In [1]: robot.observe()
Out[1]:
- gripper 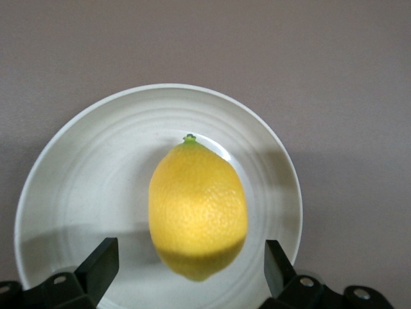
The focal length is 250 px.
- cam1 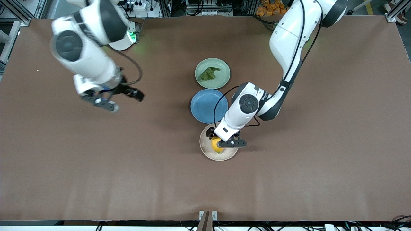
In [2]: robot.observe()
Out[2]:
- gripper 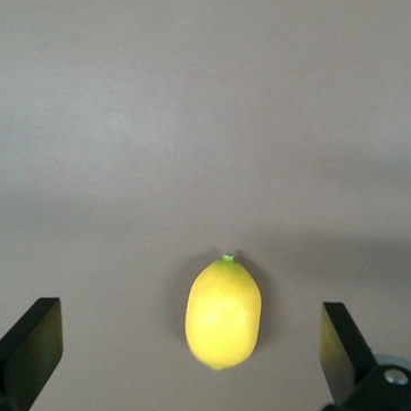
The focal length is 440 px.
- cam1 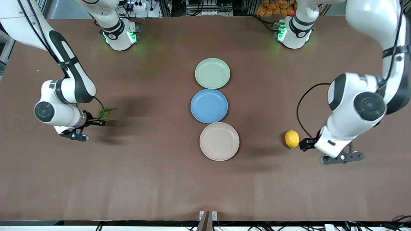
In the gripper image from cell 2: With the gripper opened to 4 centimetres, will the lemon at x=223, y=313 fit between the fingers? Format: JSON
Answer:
{"value": false}
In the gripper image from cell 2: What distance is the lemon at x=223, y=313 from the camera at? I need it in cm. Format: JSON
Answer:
{"value_cm": 34.8}
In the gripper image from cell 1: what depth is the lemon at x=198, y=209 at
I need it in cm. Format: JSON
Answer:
{"value_cm": 13.3}
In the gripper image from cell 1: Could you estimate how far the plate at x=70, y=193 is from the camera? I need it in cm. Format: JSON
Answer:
{"value_cm": 16.5}
